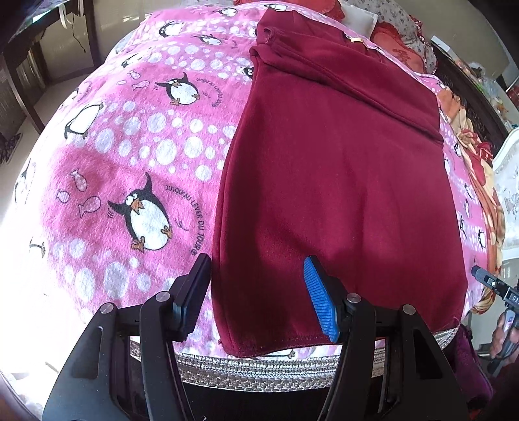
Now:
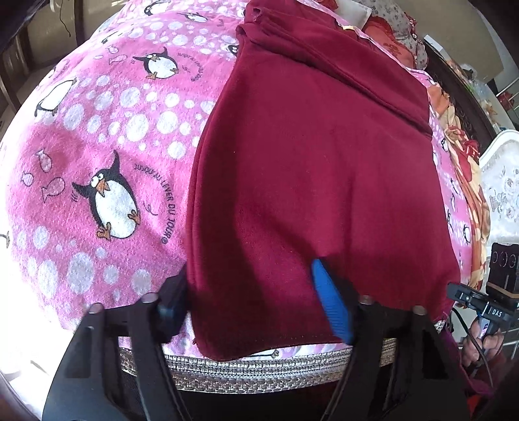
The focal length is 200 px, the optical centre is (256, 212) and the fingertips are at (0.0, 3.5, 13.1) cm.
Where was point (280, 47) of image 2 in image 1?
[292, 68]
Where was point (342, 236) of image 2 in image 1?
[353, 248]
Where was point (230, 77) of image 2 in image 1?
[247, 102]
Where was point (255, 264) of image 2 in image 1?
[275, 274]
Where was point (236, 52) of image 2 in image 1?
[251, 75]
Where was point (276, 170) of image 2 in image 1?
[293, 189]
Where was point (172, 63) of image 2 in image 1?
[193, 89]
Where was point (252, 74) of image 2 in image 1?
[268, 98]
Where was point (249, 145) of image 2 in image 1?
[268, 167]
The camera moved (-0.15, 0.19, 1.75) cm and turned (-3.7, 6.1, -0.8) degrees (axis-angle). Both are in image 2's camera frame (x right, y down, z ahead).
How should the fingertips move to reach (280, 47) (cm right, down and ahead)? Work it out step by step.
Match in image 1: (292, 68)
Lens distortion: too large to triangulate
Estimated depth ≈ 18.8 cm
Right of the camera ≈ 2.9 cm
Down from the camera ≈ -20.9 cm
From the fingertips = (right, down, depth) − fingertips = (2.9, -20.9, 18.8) − (0.0, 3.5, 13.1) = (2.9, -24.4, 5.7) cm
If I closed now, would that point be between the fingertips? no
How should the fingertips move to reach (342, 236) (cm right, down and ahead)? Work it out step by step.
Match in image 1: (353, 248)
Lens distortion: too large to triangulate
Estimated depth ≈ 14.4 cm
Right of the camera ≈ 6.6 cm
Down from the camera ≈ 1.9 cm
From the fingertips = (right, down, depth) − fingertips = (6.6, 1.9, 14.4) − (0.0, 3.5, 13.1) = (6.6, -1.6, 1.3) cm
If I closed now, would that point be between the fingertips? no
